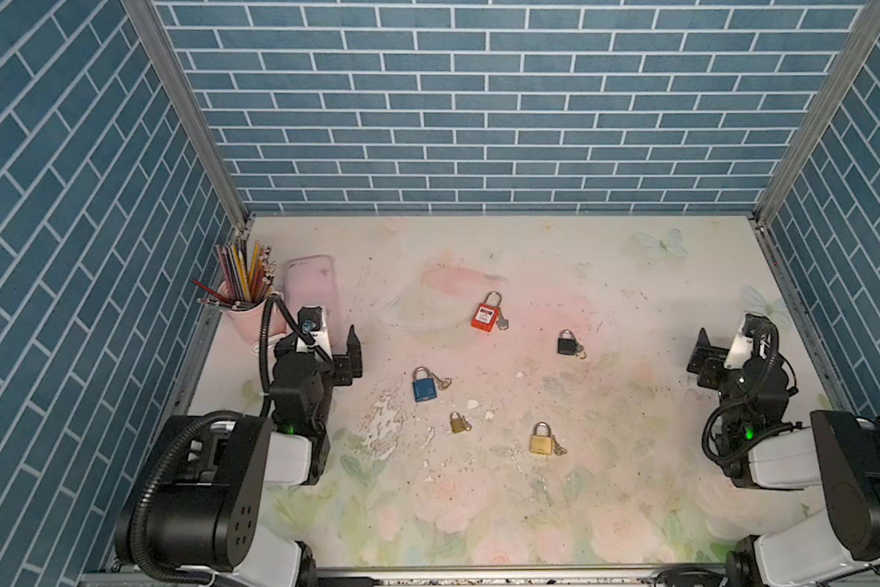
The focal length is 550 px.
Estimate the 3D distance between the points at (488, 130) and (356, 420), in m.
0.60
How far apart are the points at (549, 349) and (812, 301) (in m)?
0.56
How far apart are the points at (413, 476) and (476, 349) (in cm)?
25.3
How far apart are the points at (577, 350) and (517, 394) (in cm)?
14.3
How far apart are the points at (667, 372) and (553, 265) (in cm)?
30.8
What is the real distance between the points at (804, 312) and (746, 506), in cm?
47.4
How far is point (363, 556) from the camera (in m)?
0.78
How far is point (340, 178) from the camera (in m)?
1.21
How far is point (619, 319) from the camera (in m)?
1.06
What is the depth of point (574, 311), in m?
1.07
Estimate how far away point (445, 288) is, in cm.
110.4
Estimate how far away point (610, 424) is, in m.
0.91
